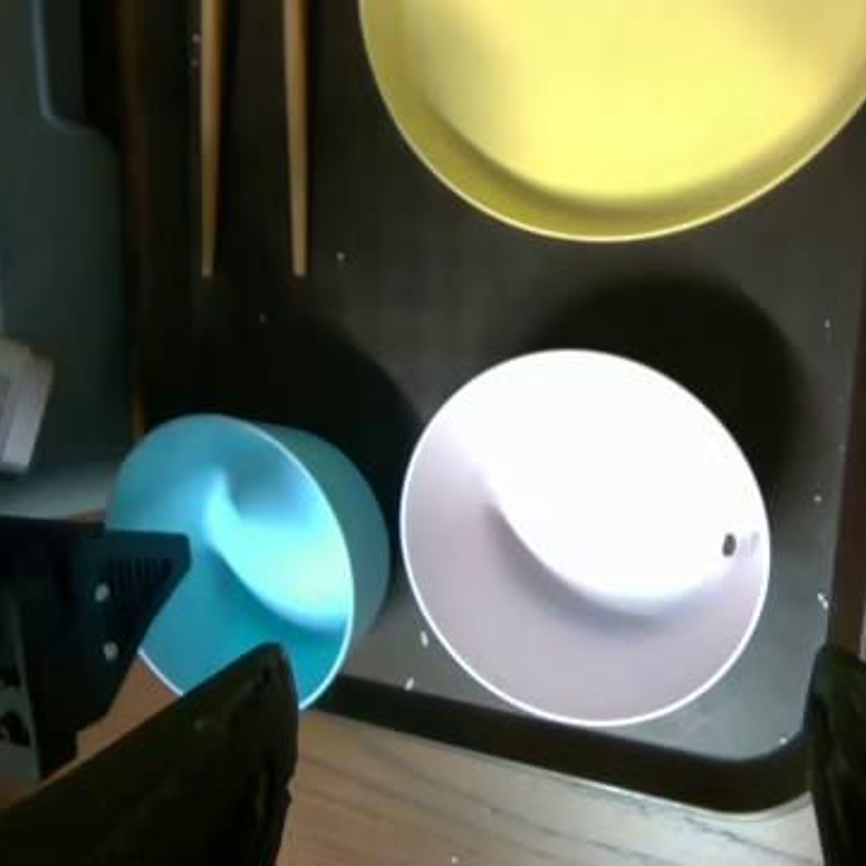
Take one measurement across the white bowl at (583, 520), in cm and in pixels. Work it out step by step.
True size: about 11.9 cm
Opposite edges: (449, 402), (721, 674)
Apparent size = sqrt((721 - 449)^2 + (674 - 402)^2) = 385 px
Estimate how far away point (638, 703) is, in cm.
24.9
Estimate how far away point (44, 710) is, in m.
0.228
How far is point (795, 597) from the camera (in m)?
0.269
